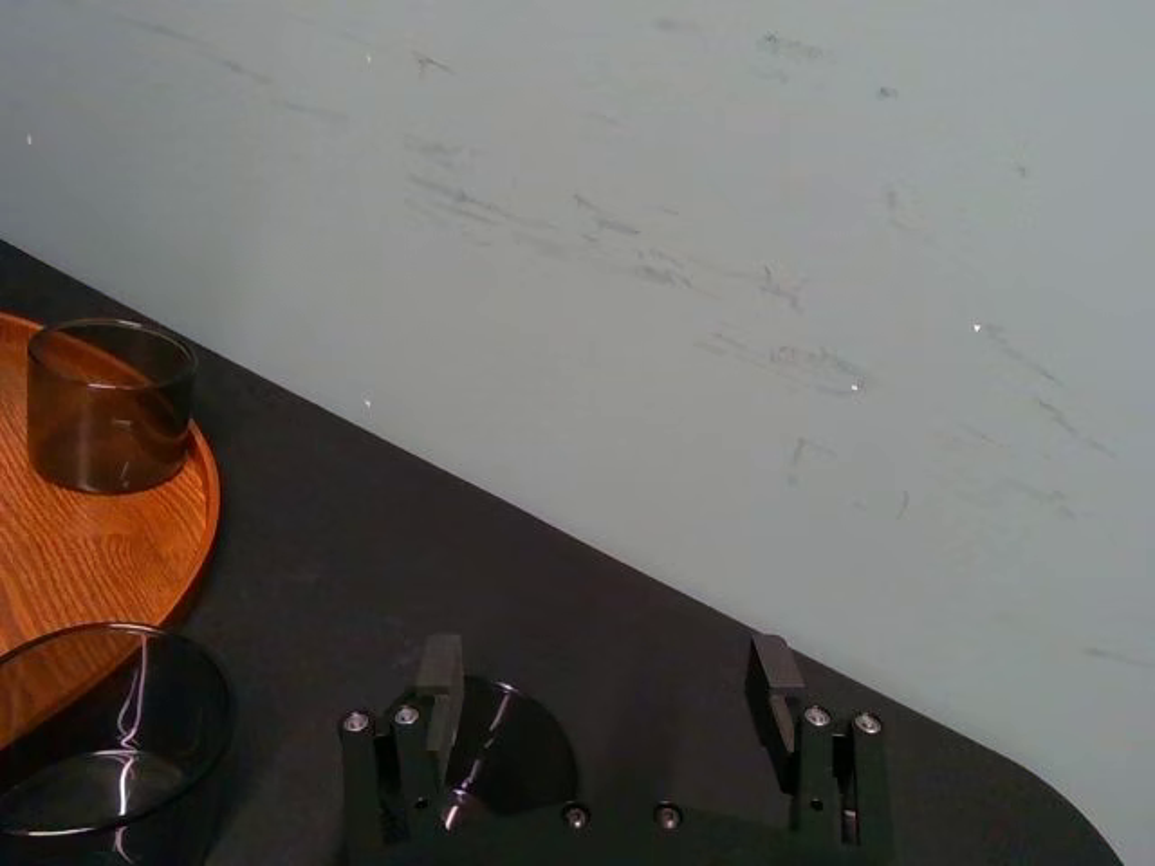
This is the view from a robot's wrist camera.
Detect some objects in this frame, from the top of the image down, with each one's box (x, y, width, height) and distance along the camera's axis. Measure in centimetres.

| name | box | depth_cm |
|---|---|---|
| round wooden tray | [0, 314, 220, 341] | 29.1 |
| brown glass cup | [27, 319, 170, 174] | 30.6 |
| dark glass | [0, 624, 233, 242] | 23.1 |
| dark glass | [442, 677, 137, 153] | 24.8 |

